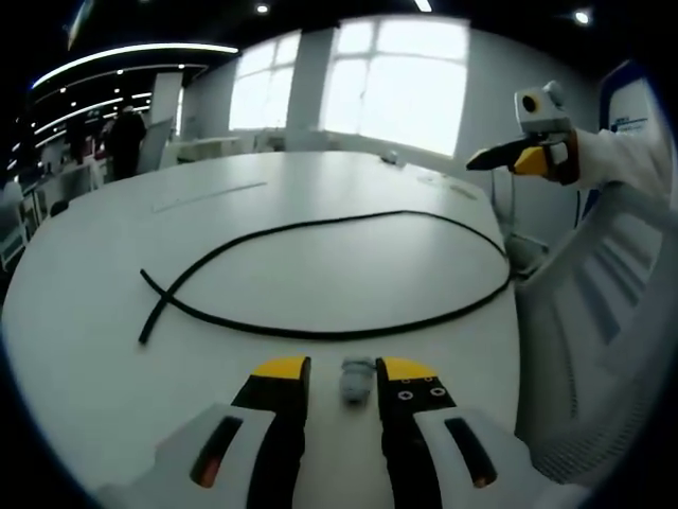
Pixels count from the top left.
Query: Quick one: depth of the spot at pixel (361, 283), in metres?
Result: Depth: 0.231 metres.
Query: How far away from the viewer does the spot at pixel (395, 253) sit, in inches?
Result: Depth: 11.7 inches.
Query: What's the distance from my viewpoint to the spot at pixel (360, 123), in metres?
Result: 2.275 metres from the camera.
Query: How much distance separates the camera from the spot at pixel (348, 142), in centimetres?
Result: It's about 245.2 centimetres away.
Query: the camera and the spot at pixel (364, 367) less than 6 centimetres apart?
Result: No
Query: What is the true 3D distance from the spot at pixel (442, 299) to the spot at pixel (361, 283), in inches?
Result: My estimate is 3.6 inches.
